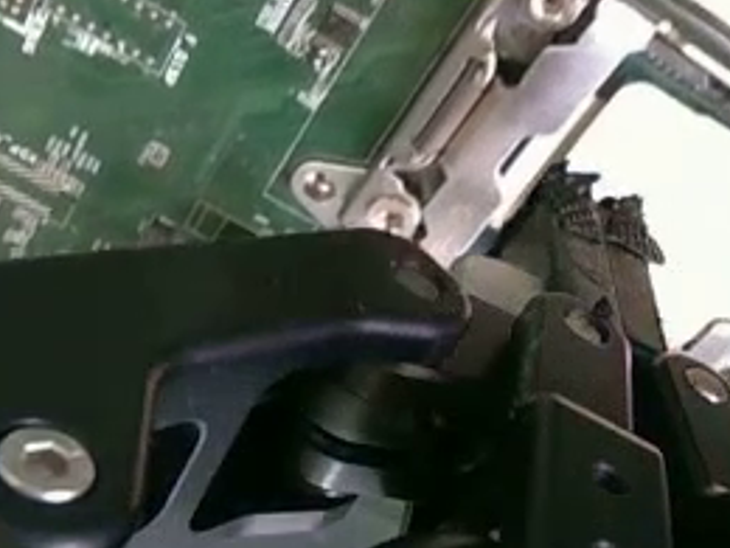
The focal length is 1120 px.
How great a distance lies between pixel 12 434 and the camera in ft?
0.242

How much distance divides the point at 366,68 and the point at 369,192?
20 mm

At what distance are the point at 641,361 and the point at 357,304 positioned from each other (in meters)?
0.042

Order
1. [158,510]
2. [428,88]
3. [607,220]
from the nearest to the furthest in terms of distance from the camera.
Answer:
[158,510] → [607,220] → [428,88]

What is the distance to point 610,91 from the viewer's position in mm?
164

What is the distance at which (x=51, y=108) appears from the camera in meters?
0.191

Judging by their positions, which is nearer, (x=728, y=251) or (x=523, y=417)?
(x=523, y=417)

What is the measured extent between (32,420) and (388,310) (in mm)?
38

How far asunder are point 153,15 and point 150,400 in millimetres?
109

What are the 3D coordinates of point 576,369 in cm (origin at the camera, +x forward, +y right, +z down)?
(11.1, 2.2, 1.0)

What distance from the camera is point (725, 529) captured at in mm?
95

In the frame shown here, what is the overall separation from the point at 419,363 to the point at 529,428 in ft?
0.055

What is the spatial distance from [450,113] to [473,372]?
0.225 ft

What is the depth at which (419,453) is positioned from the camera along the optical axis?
0.110 meters

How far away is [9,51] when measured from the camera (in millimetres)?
187

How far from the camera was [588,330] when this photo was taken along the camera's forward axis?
0.120 m

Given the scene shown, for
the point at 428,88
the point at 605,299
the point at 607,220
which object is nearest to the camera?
the point at 605,299

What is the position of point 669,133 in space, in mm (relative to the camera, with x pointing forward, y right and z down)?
(165, 46, -21)

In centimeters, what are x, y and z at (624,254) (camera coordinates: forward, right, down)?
(14.5, 3.4, -0.3)

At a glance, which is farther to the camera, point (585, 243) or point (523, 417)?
point (585, 243)

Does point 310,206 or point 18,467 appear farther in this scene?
point 310,206

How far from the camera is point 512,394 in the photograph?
10.6cm

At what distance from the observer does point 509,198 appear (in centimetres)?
17.7
